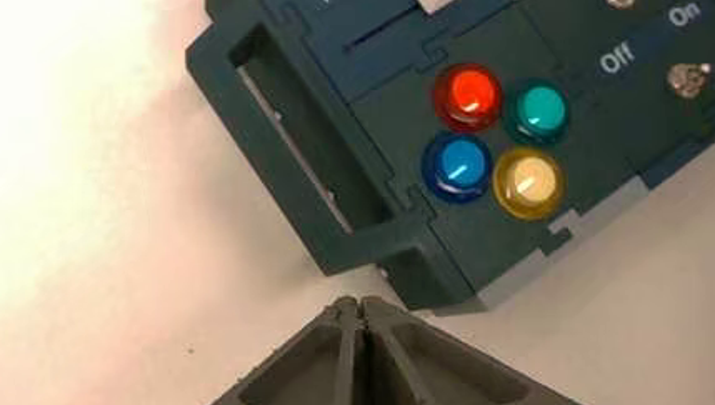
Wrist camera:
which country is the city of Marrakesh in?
Morocco
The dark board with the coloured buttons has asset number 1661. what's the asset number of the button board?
The button board's asset number is 1661.
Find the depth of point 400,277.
14.1 inches
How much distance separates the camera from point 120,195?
14.9 inches
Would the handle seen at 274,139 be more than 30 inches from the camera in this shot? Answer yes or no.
no
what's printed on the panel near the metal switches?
The words "Off" and "On" are printed there in light lettering.
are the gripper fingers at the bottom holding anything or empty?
The gripper fingers are empty.
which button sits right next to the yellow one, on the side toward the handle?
The blue button is next to the yellow one on that side.
